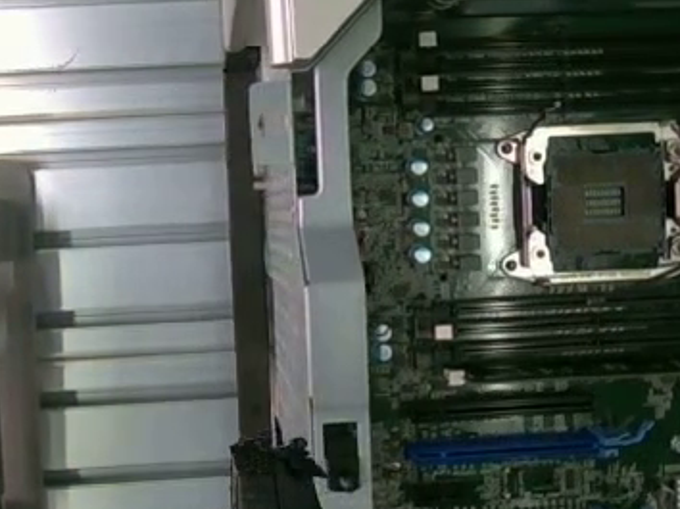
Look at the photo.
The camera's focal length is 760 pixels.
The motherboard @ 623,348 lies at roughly 38.7 centimetres from the camera.
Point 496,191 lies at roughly 37.4 centimetres from the camera.
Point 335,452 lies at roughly 21.5 centimetres from the camera.
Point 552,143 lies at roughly 37.7 centimetres from the camera.
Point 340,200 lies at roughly 22.6 centimetres from the camera.
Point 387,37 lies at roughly 36.0 centimetres from the camera.
